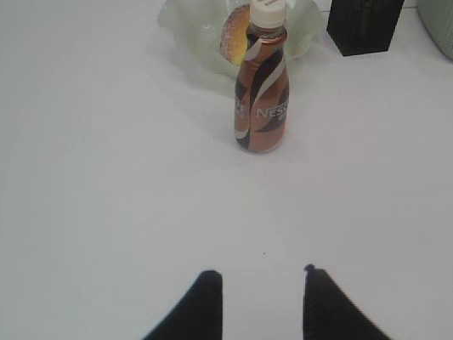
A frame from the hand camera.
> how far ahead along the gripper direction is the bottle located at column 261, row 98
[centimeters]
about 32.1 cm
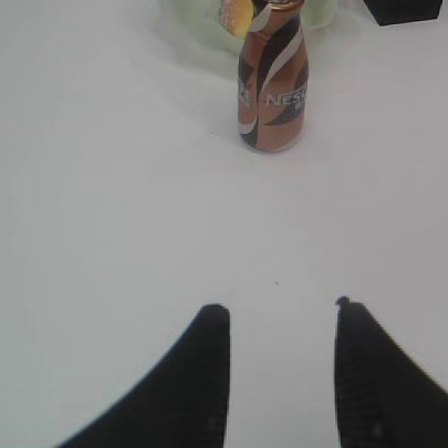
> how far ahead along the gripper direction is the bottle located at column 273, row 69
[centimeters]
about 31.7 cm
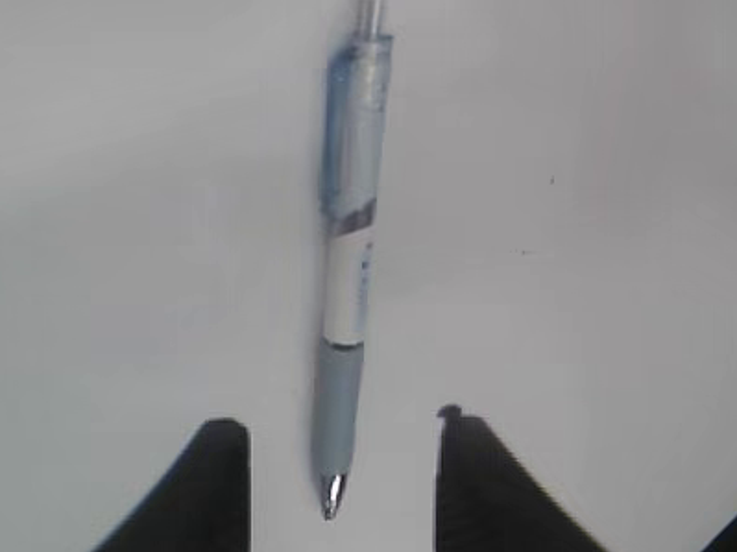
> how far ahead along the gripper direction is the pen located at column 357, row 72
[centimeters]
about 12.9 cm
